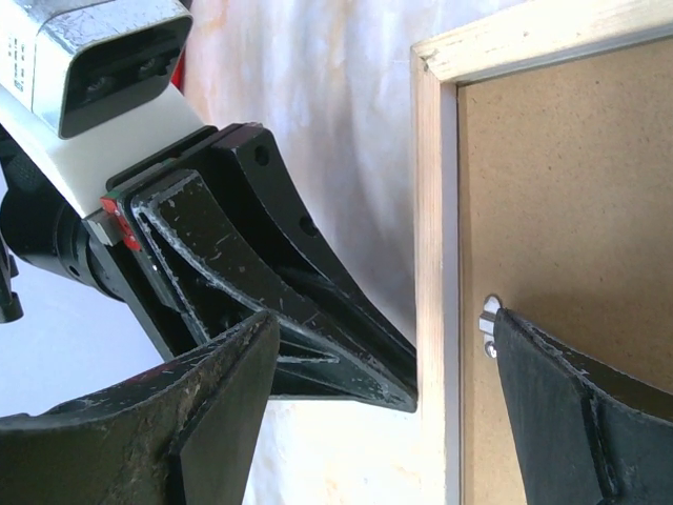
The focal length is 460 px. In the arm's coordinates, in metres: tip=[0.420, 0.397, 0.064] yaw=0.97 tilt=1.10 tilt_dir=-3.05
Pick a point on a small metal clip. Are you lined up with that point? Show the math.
Small metal clip: pixel (488, 322)
Where the gripper would land if lowered straight down: (442, 307)
Offset right in the picture ~ 0.017 m
Offset up in the picture ~ -0.003 m
Picture right, in the arm's axes = (cos(yaw), sin(yaw)) = (cos(0.97), sin(0.97)) = (0.565, 0.825)
Picture up, in the arm's axes = (-sin(yaw), cos(yaw)) = (-0.825, 0.565)
Move = offset right * picture right + offset up * picture up = 0.017 * (0.565, 0.825) + (-0.003) * (-0.825, 0.565) = (0.012, 0.012) m
Target = tip + move = (0.420, 0.397) + (0.012, 0.012) = (0.432, 0.409) m
Length of the move = sqrt(0.012**2 + 0.012**2) = 0.017 m
Lined up (within 0.02 m)? 0.017 < 0.02, so yes
